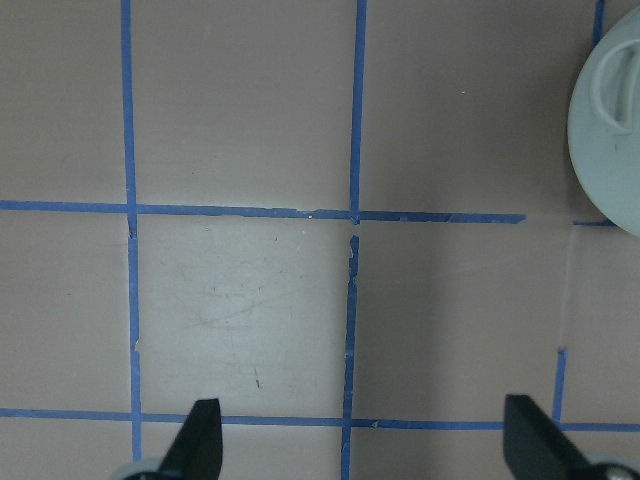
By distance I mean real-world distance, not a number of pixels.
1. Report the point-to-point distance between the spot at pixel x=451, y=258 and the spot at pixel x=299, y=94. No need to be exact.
24 centimeters
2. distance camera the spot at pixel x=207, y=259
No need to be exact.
It's 51 centimeters away.
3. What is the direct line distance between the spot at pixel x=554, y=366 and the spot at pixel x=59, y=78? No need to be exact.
The distance is about 61 centimeters.
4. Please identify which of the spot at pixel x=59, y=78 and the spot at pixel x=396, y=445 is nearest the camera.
The spot at pixel x=59, y=78 sits closer.
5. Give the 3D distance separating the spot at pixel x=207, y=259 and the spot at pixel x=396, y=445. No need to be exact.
My estimate is 31 centimeters.
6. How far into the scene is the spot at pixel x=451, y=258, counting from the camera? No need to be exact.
I'd say 51 centimeters.
